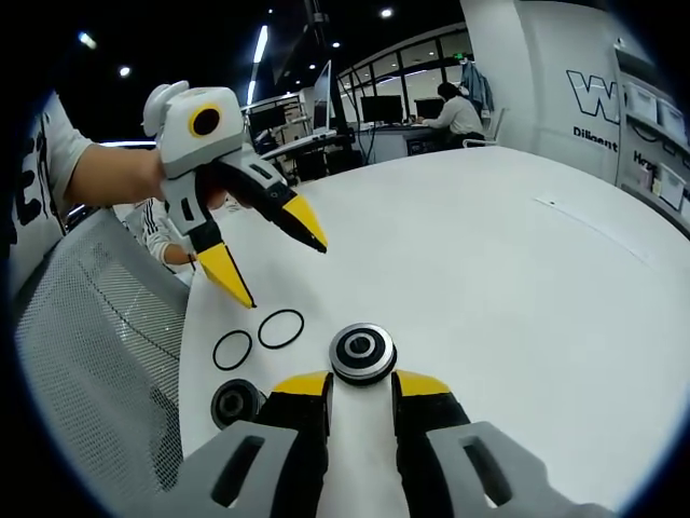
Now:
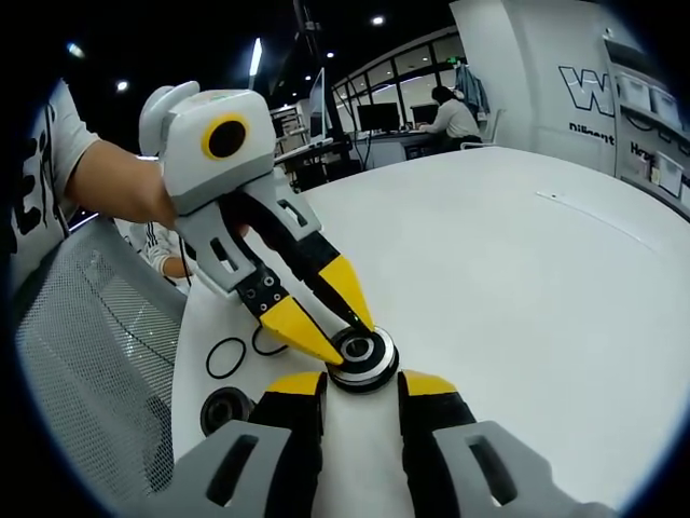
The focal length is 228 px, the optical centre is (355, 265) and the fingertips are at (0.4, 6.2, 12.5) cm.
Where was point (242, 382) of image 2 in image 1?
[250, 374]
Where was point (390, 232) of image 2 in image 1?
[390, 230]
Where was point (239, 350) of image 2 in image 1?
[246, 342]
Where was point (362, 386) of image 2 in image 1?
[364, 380]
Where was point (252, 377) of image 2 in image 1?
[260, 369]
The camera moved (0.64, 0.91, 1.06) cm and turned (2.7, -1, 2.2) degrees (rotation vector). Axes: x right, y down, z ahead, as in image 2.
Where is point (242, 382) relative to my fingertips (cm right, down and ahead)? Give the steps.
Match in image 1: (250, 374)
Lens distortion: too large to triangulate
Estimated depth ≈ 13.5 cm
Right of the camera ≈ -8.2 cm
Down from the camera ≈ 8.5 cm
From the fingertips = (right, down, depth) - fingertips = (-8.2, 8.5, 13.5) - (0.4, 6.2, 12.5) = (-8.6, 2.3, 1.0) cm
Would closing now pinch that exact spot? no
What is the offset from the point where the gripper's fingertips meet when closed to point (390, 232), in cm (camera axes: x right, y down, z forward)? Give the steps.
Match in image 1: (390, 230)
Lens distortion: small
With the camera's turn undone = (390, 230) rotated by (-2.7, 1, -2.2) degrees = (393, 239)
Parallax in y = 239 - 232 = 7 px, too small to triangulate
Estimated depth ≈ 27.6 cm
Right of the camera ≈ 4.4 cm
Down from the camera ≈ -4.0 cm
From the fingertips = (right, down, depth) - fingertips = (4.4, -4.0, 27.6) - (0.4, 6.2, 12.5) = (4.0, -10.2, 15.1) cm
Would closing now pinch that exact spot? no
